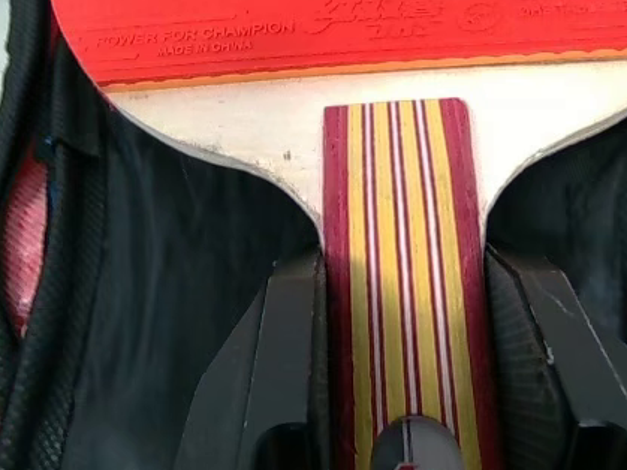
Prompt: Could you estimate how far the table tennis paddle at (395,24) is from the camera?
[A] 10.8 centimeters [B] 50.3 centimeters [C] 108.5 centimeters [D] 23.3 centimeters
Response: A

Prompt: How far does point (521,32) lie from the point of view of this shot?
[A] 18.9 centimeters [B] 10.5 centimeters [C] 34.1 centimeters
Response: B

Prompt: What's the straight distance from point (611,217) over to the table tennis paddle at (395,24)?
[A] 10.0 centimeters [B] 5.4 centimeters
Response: B

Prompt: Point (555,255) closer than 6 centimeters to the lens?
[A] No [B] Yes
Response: A

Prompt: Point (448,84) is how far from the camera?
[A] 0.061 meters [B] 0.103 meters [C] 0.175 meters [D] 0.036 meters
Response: B

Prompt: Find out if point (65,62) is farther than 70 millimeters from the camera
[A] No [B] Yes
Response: B

